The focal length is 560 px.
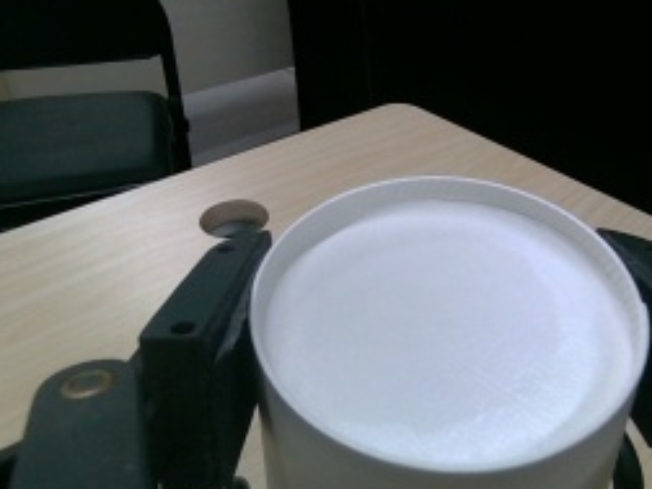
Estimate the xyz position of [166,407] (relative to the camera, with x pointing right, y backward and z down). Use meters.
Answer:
(-0.020, -0.073, 0.020)

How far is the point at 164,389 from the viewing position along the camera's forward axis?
0.236ft

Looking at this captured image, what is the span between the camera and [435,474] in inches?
2.43

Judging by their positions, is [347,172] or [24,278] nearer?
[24,278]

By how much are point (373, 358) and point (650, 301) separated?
4.3 centimetres

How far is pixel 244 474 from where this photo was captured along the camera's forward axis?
0.26m

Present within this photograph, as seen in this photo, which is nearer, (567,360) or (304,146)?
(567,360)

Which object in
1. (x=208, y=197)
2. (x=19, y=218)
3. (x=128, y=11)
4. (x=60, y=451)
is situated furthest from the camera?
(x=19, y=218)

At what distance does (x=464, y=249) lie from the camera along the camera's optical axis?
0.296 ft

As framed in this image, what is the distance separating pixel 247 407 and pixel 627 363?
0.05m

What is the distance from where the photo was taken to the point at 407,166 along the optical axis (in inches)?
18.74

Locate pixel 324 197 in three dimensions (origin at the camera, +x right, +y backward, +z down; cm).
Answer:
(0.0, -44.1, -3.6)

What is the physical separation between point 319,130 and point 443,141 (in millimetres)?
117

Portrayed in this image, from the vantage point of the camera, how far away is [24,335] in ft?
1.09

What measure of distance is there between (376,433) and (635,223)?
40.8 centimetres

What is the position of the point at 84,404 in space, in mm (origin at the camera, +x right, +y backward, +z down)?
(-27, -66, 18)

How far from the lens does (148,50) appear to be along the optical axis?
841mm

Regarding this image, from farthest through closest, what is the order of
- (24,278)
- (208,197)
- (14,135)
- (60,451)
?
1. (14,135)
2. (208,197)
3. (24,278)
4. (60,451)

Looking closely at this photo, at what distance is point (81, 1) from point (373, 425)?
2.677 feet

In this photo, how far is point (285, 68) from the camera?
5.765 ft

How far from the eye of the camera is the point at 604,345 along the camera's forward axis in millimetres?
75

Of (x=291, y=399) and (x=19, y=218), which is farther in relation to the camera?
(x=19, y=218)

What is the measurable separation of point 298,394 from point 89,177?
0.93 metres
